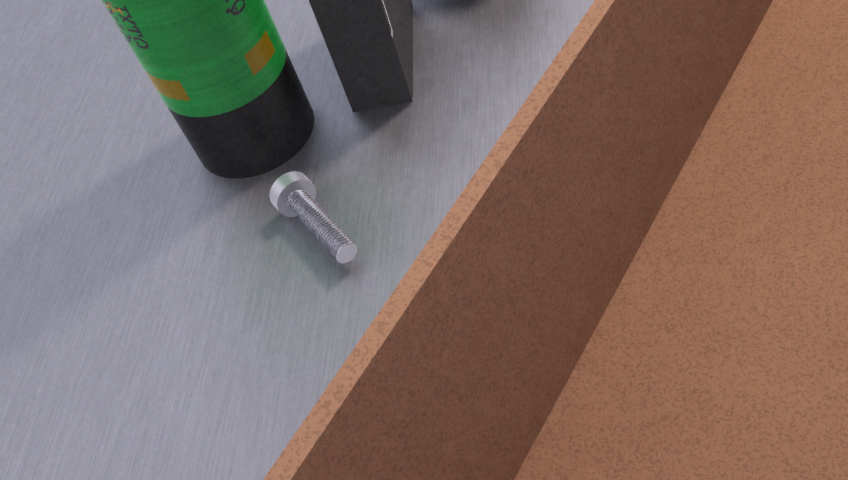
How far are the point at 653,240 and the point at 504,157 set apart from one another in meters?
0.138

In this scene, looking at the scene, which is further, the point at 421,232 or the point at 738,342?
the point at 421,232

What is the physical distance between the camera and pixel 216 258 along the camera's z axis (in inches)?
14.76

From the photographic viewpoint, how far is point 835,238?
1.007ft

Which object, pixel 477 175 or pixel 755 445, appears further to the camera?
pixel 755 445

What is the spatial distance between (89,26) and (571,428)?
0.394m

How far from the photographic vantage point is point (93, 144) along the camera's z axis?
1.464 ft

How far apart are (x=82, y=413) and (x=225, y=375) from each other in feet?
0.195

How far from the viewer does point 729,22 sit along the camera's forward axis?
33.9cm

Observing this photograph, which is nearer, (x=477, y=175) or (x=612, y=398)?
(x=477, y=175)

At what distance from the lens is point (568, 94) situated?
0.225 m

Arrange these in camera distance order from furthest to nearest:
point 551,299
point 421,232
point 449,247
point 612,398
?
point 421,232, point 612,398, point 551,299, point 449,247

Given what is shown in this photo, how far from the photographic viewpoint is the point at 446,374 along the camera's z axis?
21.1 cm

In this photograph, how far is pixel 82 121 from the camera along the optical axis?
1.513 ft

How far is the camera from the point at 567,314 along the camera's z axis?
0.904 feet

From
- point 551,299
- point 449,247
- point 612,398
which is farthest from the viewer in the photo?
point 612,398

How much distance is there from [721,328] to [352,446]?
0.163m

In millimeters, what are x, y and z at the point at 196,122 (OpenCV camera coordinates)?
(-100, -52, 378)

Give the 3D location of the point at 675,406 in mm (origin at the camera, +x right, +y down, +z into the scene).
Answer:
(82, 54, 281)

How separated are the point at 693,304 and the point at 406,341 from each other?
0.151 metres

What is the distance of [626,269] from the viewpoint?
31.8 centimetres

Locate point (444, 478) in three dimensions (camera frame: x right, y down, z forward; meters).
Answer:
(0.005, 0.064, 0.229)
